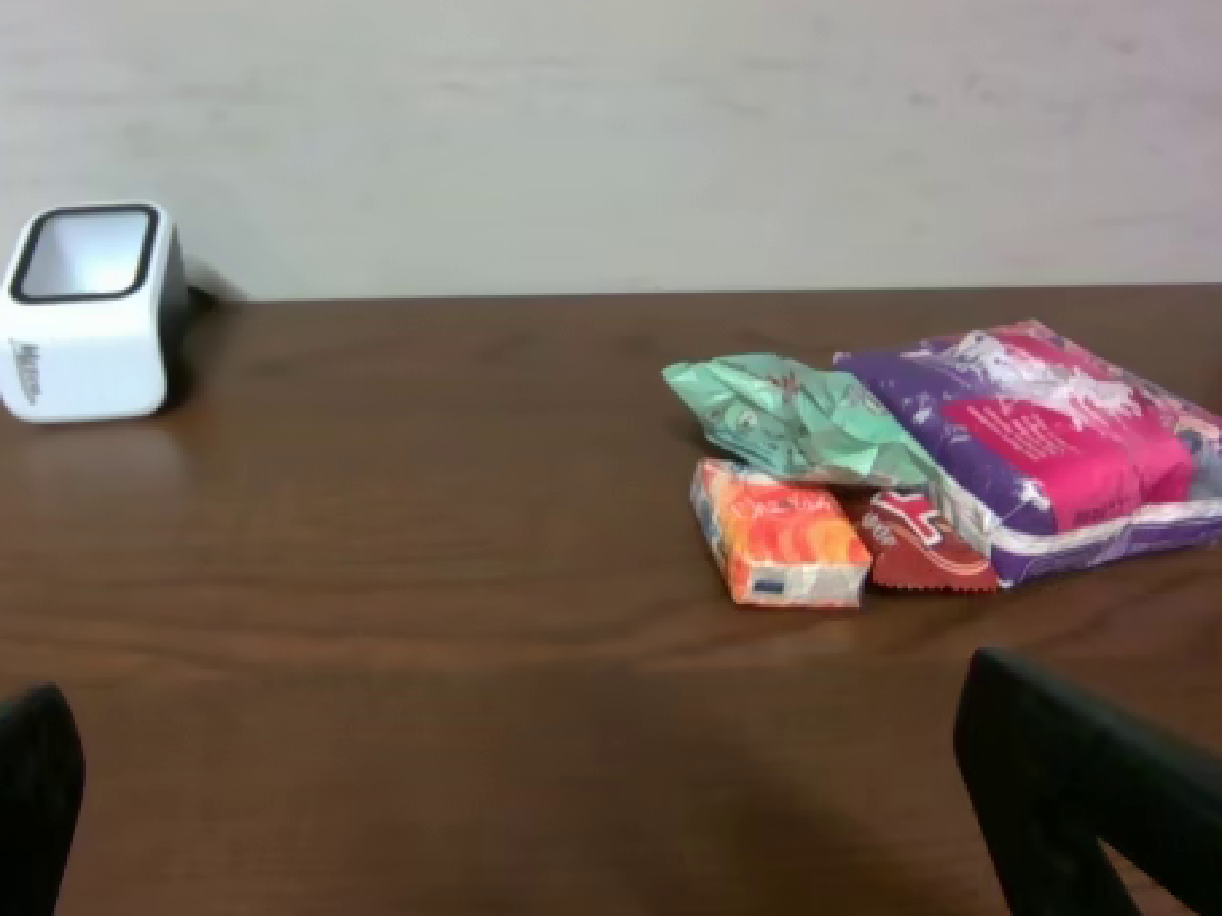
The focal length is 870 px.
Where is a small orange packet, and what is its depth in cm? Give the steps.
Location: (788, 549)
Edges: (706, 531), (859, 537)
Apparent size = sqrt((859 - 706)^2 + (537 - 531)^2) = 153 px
Real size: about 5.9 cm
Depth = focal length * real size / apparent size = 870 * 5.9 / 153 = 33.5 cm
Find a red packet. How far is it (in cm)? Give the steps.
Location: (925, 562)
Edges: (929, 503), (929, 589)
Apparent size = 589 - 503 = 86 px
Real size: about 3.4 cm
Depth = focal length * real size / apparent size = 870 * 3.4 / 86 = 34.4 cm
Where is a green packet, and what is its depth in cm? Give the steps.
Location: (788, 415)
Edges: (673, 389), (928, 455)
Apparent size = sqrt((928 - 673)^2 + (455 - 389)^2) = 263 px
Real size: about 11.0 cm
Depth = focal length * real size / apparent size = 870 * 11.0 / 263 = 36.4 cm
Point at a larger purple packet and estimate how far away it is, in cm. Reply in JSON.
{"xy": [1091, 474], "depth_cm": 33.2}
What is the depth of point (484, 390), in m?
0.502
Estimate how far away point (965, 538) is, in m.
0.342
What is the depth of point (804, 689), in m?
0.312
